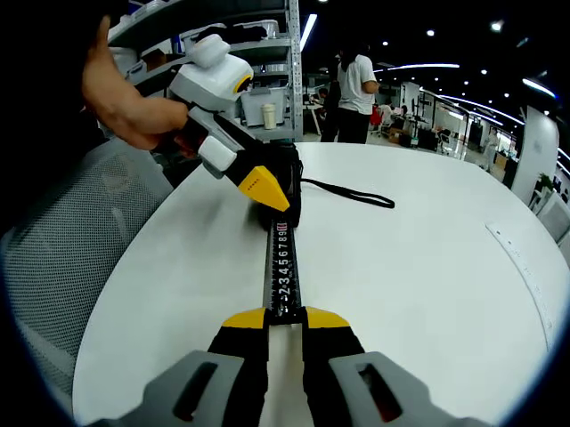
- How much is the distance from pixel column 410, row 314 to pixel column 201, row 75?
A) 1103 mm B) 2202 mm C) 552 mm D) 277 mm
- D
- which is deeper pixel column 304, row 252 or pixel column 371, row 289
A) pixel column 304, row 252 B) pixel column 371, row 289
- A
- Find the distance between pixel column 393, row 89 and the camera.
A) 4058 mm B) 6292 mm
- A
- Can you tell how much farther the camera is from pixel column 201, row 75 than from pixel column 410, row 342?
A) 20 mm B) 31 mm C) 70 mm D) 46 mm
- A
